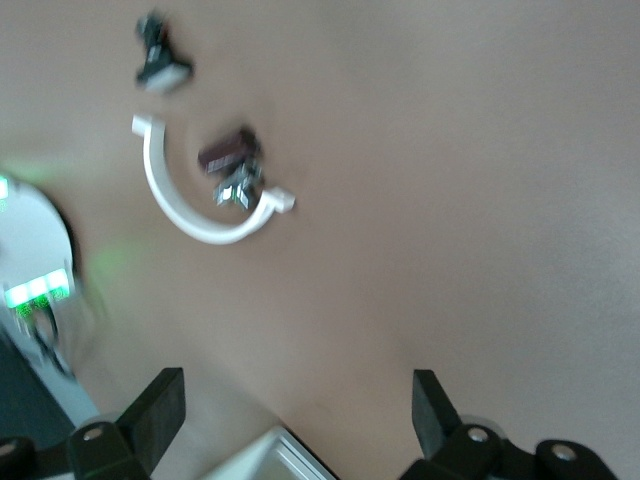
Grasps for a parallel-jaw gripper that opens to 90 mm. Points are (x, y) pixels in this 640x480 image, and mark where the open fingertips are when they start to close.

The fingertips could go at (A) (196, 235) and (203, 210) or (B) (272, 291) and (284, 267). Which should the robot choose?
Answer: A

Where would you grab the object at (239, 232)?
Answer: [[190, 239], [207, 203]]

